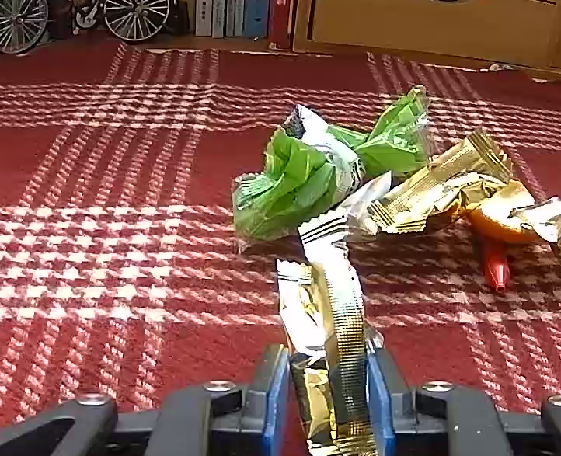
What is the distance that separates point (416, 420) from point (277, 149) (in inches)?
6.10

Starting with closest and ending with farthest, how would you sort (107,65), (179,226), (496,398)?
(496,398)
(179,226)
(107,65)

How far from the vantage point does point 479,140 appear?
26.6 centimetres

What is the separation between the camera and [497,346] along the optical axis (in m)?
0.221

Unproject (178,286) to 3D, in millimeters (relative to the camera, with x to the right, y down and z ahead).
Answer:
(-42, 24, 233)

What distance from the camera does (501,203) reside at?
0.833 feet

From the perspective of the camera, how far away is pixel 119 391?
0.620 ft

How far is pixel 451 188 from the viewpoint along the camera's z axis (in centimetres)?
24.8

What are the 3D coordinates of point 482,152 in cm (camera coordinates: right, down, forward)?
(9.6, -3.6, 26.5)

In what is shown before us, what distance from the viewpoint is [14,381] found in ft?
0.606

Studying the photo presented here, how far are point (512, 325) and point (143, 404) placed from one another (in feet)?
0.500

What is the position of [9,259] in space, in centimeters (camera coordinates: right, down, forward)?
(-12.0, 1.4, 23.6)

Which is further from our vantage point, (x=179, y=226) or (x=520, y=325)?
(x=179, y=226)

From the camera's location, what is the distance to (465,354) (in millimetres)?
217

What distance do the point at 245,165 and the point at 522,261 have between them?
15.4 cm

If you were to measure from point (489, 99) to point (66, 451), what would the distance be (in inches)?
16.84

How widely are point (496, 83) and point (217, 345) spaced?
1.205 ft

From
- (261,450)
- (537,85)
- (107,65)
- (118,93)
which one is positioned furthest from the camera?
(537,85)

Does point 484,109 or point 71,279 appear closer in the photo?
point 71,279

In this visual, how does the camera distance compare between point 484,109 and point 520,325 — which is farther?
point 484,109

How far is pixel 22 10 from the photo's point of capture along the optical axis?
17.49 inches

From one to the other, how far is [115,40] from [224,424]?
0.463 meters

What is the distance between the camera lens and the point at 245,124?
35.6 cm
